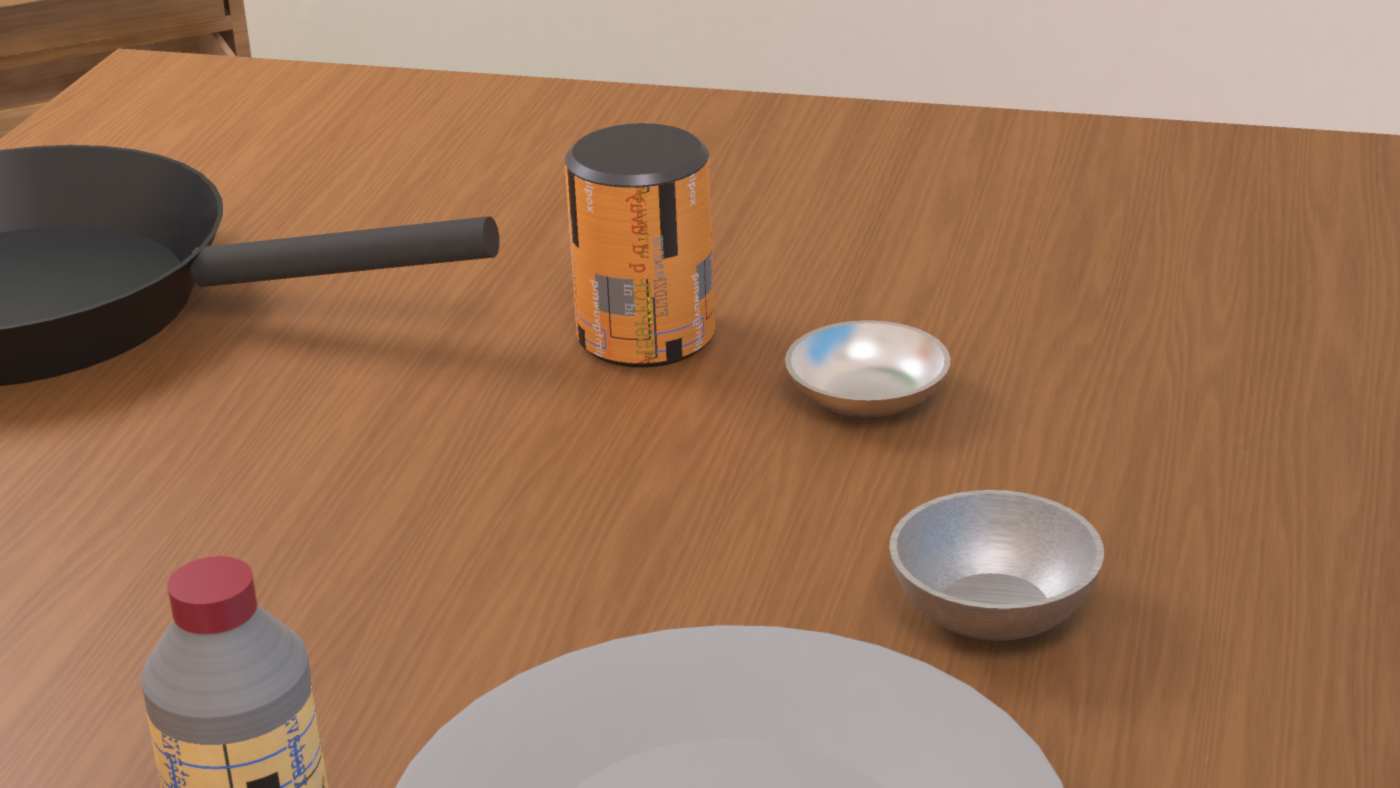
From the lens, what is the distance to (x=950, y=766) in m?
0.874

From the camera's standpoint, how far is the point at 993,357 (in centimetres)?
117.9

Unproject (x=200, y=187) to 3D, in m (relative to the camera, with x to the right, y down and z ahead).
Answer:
(-0.288, -0.119, 1.301)

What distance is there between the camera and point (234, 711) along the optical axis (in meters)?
0.796

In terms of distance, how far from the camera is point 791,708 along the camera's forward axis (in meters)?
0.913

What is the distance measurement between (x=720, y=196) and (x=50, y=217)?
401 millimetres

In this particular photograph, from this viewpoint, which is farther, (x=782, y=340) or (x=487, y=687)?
(x=782, y=340)

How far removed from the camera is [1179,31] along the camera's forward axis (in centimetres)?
341.0

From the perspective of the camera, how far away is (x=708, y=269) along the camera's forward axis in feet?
3.859

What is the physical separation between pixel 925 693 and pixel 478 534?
24.7cm

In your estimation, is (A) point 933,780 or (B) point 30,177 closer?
(A) point 933,780

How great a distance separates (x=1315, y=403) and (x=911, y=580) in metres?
0.293

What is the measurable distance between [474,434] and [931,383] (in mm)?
229

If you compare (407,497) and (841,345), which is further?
(841,345)

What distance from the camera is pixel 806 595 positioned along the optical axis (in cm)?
99.7

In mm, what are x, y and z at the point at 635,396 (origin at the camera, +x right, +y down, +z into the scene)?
(-33, 1, 1156)

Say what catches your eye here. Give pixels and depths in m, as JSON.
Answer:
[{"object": "bowl", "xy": [867, 367], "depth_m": 1.164}]

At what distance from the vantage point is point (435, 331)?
122.5 cm
